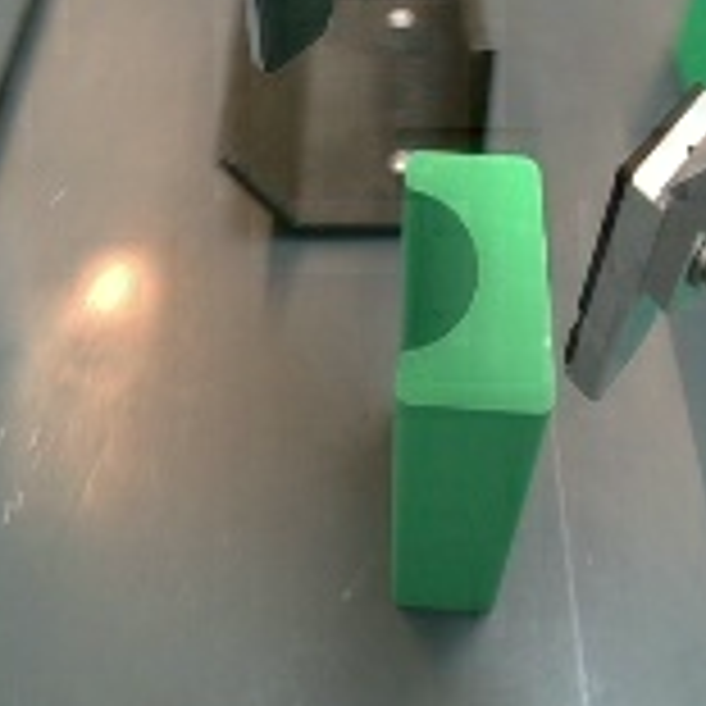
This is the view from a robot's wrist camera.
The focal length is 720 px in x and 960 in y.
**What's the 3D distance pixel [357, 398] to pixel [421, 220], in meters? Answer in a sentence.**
A string stretched from pixel [357, 398] to pixel [421, 220] would measure 0.094m.

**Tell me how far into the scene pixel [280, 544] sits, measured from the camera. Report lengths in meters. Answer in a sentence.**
From the lens, pixel [280, 544] is about 0.250m away.

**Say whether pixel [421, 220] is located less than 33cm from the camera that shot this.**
yep

